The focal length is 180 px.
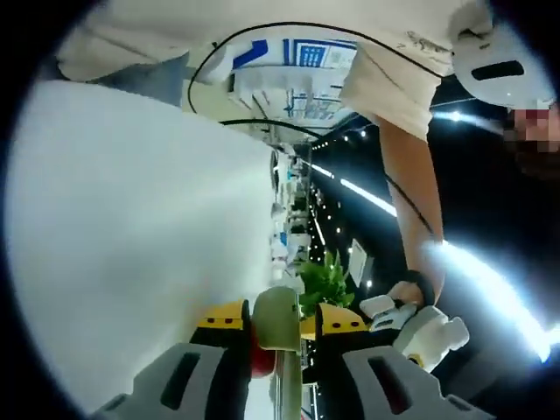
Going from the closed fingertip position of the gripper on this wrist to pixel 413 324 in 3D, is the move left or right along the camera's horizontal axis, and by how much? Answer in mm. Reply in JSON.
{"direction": "right", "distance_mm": 116}

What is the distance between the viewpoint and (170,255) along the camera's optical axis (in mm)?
85

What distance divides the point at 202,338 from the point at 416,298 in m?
0.220

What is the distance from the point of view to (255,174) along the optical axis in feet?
1.161

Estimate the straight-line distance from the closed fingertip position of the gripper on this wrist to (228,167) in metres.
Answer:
0.146

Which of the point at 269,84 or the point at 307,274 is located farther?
the point at 269,84

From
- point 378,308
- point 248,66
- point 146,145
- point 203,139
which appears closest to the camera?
point 146,145

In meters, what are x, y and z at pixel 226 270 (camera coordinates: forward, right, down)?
(0.186, -0.070, 0.059)

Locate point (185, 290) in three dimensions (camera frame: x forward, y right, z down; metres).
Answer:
(0.099, -0.068, 0.048)

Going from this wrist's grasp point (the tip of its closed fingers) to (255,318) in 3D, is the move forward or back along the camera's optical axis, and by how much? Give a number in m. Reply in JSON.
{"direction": "back", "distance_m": 0.028}

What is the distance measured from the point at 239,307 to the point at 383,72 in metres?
0.303

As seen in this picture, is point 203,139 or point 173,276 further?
point 203,139

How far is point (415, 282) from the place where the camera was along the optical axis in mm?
192

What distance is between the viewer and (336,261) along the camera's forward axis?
699 mm

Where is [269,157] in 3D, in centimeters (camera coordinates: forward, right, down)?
(55.6, -6.7, -18.5)

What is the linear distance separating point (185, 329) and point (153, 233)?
0.067 metres

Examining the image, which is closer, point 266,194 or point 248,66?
point 266,194

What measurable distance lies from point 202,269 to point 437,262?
0.274 metres

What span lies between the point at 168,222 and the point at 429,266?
0.283 metres

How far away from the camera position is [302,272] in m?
0.669

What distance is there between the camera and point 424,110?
7.42 inches

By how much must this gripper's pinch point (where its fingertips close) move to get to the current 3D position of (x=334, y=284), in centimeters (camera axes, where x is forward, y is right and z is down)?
(46.5, 13.9, 18.0)

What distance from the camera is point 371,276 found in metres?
3.819

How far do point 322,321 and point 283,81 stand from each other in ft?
7.513

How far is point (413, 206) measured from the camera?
0.700 feet

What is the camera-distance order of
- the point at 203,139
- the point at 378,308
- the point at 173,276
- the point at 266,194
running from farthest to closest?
the point at 266,194 → the point at 378,308 → the point at 203,139 → the point at 173,276

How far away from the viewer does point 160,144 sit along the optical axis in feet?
0.232
